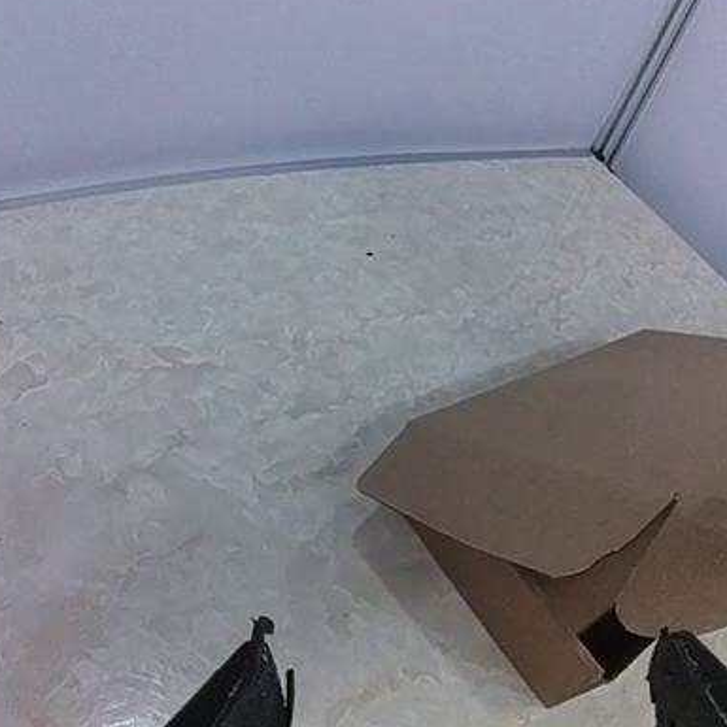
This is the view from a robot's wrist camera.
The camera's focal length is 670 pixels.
Operator: Is the cardboard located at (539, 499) within a radius of 10 cm around the gripper fingertips?
Robot: no
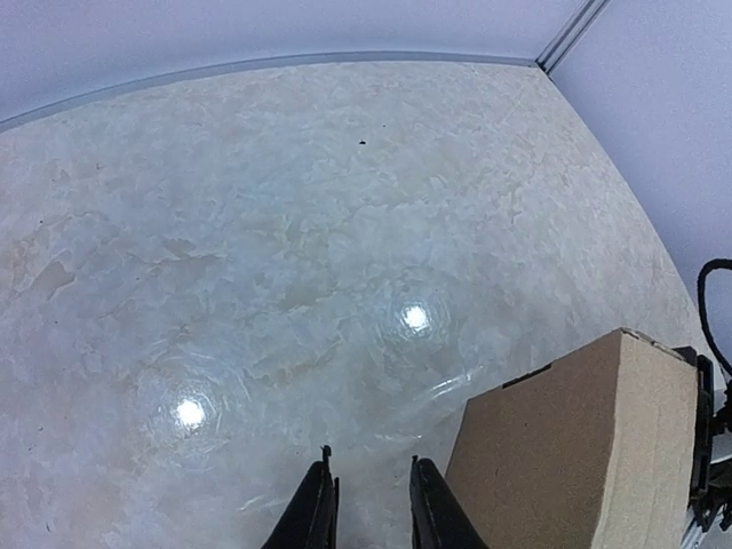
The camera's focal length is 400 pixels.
Operator: Is the cardboard box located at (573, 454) within a radius of 8 cm around the gripper fingertips?
Robot: no
